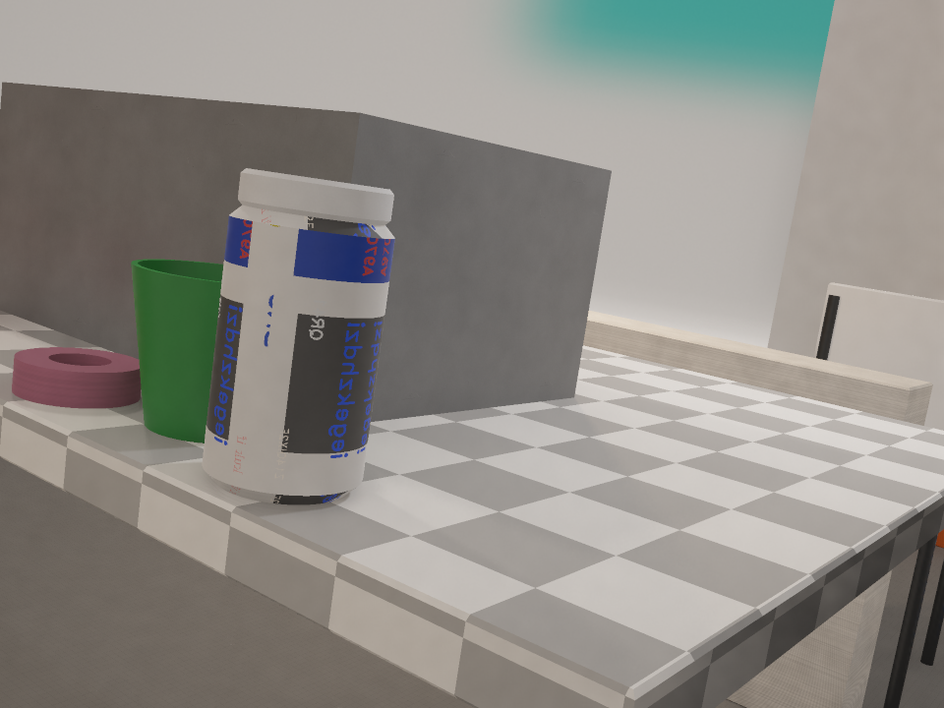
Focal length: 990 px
Operator: Tell me the distance between the jar near [298, 337] and pixel [35, 611]. Measure in inches. Tell me briefly.
Robot: About 72.0 in apart.
Operator: distance camera pixel [115, 217]
Measure in inches. Tell me briefly.
Robot: Close to 25.8 in.
Operator: Compute the depth of the jar near [298, 337] in camera coordinates. Measure in inches. Tell me briefly.
Robot: Around 15.4 in.
Operator: Pixel [115, 217] to pixel [561, 178], how far in inches? Tell me briefly.
Robot: About 11.8 in, straight-line.
Operator: How far are pixel [595, 323] and pixel [831, 291] from each other in inches? Tell me briefly.
Robot: About 27.0 in apart.
Operator: Estimate the camera's range to pixel [595, 323]. Measure in inches. Tell me briefly.
Robot: Roughly 85.3 in from the viewpoint.
Operator: Work out how far pixel [679, 426] is from pixel [175, 478]. Measure in inches. Tell me briefly.
Robot: Roughly 15.2 in.
